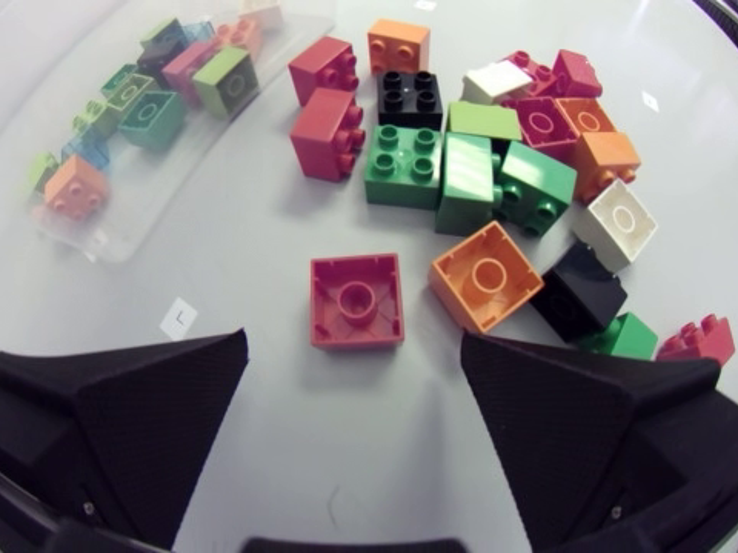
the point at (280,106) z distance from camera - 18.1 cm
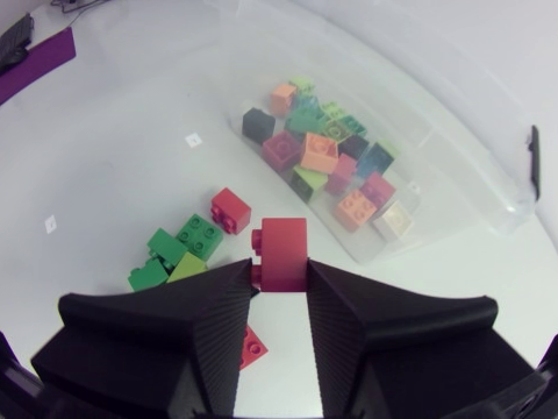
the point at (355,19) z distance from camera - 24.1 cm
